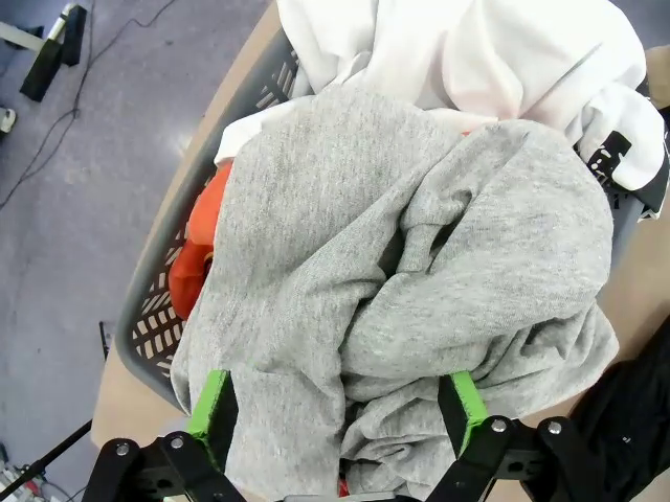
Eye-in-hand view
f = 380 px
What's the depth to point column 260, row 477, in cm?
approx. 15.6 centimetres
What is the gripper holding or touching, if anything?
Its two green-tipped fingers are open over the grey fabric and may be touching it, but they aren't clearly gripping anything.
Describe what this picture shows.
A gripper with black and green fingers reaches over a laundry basket piled with fabric items on a tan surface, with a grey floor visible below.
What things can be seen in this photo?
There is a grey plastic basket with grey, white, orange and black fabric items, a tan surface, more black fabric, a grey floor with a cable, and black and green gripper fingers.
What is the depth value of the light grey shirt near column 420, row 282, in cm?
approx. 13.1 centimetres
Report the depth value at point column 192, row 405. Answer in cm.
approx. 17.3 centimetres
